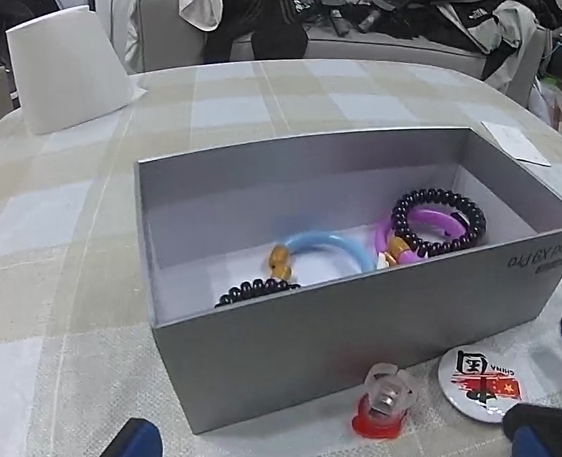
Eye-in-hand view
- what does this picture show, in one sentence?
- it shows an open grey box with bracelets inside on a table covered by a checked cloth, with a few small items around it.
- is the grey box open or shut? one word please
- open
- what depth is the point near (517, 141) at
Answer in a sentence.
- The distance between the lens and the point near (517, 141) is 37.7 cm.
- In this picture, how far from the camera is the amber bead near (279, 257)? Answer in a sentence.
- The z-distance from the camera to the amber bead near (279, 257) is 20.4 cm.
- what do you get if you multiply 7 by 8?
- 7 times 8 is 56.
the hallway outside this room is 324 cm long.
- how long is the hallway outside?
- the hallway is 324 cm long.
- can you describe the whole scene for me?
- a grey box with no lid sits on a table with a checked cloth, holding black beaded bracelets and blue and purple rings. in front of it are a small clear and red item and a round white badge with red markings. a white tapered object stands at the back left, and there's a seat with clothes and other stuff piled on it behind the table.
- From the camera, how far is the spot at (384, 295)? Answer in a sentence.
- Along the camera's viewing axis, the spot at (384, 295) is 12.5 cm out.
